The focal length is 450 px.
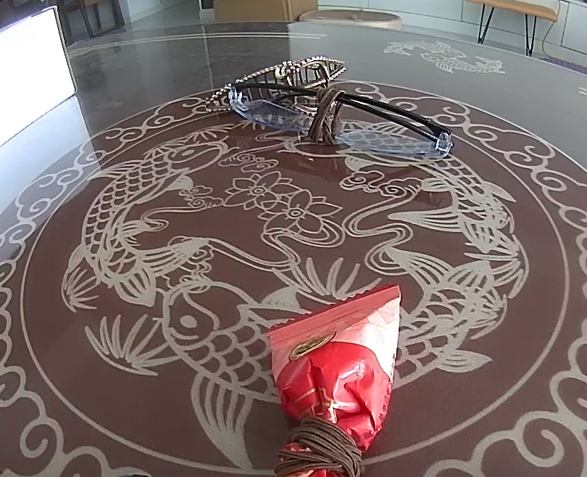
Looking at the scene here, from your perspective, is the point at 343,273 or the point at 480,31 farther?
the point at 480,31

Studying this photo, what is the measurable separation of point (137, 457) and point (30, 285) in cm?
11.4

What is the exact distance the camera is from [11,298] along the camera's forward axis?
18.2 centimetres

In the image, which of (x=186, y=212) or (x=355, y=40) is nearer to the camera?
(x=186, y=212)

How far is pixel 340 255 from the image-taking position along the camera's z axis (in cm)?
17.4

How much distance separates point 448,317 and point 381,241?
0.046m

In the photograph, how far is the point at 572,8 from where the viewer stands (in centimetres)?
194.1

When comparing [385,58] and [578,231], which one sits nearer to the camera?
[578,231]

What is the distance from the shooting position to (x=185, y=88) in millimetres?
354

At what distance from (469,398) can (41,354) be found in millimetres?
158

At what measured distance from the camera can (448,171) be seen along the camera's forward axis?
21.7 centimetres

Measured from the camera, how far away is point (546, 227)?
18.0 centimetres

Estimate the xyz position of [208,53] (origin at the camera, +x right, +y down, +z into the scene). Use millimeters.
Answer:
(-93, -200, 442)

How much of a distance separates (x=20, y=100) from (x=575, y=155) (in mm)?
456

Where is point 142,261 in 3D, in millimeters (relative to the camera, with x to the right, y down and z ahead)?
(-65, 7, 185)

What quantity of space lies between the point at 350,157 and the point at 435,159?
1.76 inches

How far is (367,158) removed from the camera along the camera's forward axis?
0.759 feet

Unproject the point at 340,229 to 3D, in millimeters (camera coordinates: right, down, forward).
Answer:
(20, -4, 186)

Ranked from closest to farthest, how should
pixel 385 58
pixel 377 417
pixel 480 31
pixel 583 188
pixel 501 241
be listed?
pixel 377 417 < pixel 501 241 < pixel 583 188 < pixel 385 58 < pixel 480 31

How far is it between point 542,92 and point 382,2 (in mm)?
2697

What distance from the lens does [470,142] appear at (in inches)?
9.56

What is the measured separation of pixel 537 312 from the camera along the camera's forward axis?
0.143 meters

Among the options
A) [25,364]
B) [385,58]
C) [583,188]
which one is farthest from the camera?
[385,58]
